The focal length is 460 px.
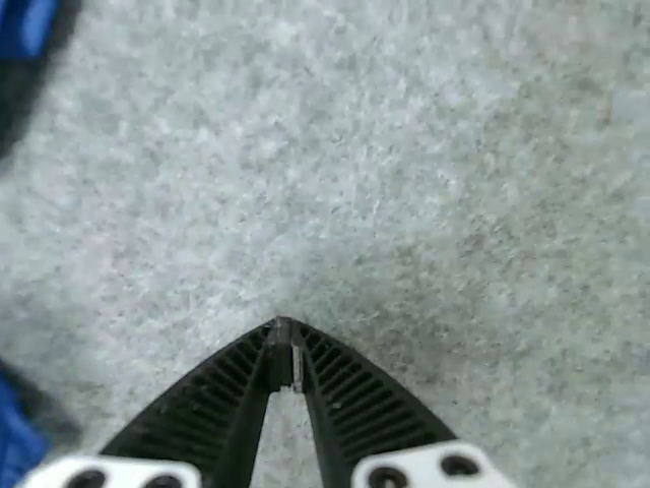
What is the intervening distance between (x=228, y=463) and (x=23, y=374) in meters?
0.075

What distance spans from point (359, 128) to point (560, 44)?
0.049m

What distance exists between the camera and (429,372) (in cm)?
12.6

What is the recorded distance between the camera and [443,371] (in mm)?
126

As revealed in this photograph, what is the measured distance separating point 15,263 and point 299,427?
84mm

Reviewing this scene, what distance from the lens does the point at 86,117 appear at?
0.104 m

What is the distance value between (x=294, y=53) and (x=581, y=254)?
8.7 cm

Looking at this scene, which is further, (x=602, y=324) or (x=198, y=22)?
(x=602, y=324)

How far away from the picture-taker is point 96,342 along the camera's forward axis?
0.391 feet

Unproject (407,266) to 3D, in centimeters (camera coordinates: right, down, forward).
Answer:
(2.4, 0.7, 11.7)

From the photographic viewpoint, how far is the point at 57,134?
0.105m

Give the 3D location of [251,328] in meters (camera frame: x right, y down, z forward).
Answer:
(-0.016, 0.023, 0.120)

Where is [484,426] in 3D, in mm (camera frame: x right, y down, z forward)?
(48, 53, 132)

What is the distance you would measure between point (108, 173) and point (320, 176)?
49 mm

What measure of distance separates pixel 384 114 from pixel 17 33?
0.077 m

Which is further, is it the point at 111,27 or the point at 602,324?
the point at 602,324

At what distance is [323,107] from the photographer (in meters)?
0.106

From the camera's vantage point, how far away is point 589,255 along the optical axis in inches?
4.68

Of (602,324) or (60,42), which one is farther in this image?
(602,324)

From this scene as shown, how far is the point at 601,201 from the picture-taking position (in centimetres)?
11.5

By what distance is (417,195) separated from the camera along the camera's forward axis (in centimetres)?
11.2
